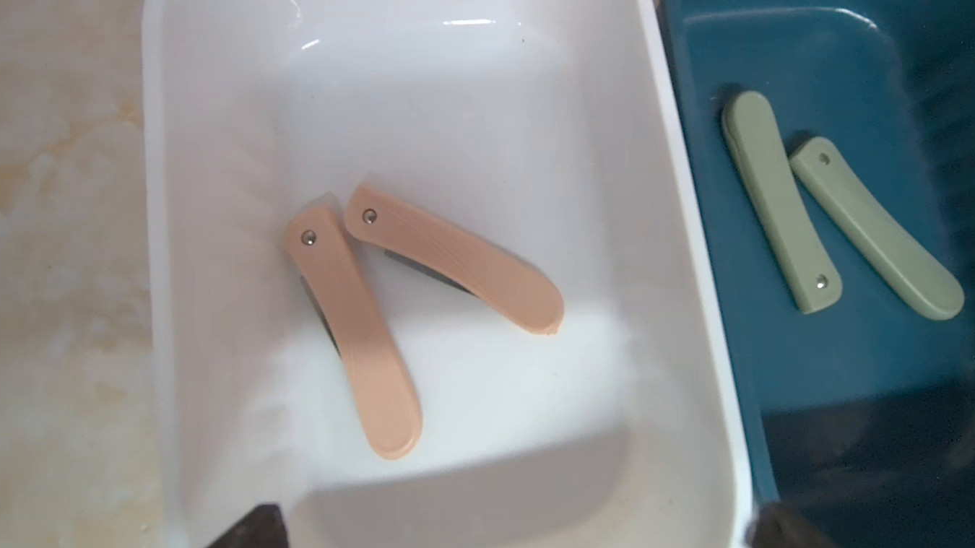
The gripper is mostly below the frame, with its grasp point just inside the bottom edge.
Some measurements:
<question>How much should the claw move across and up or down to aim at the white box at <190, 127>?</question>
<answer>Translate 107 millimeters left and 51 millimeters up.</answer>
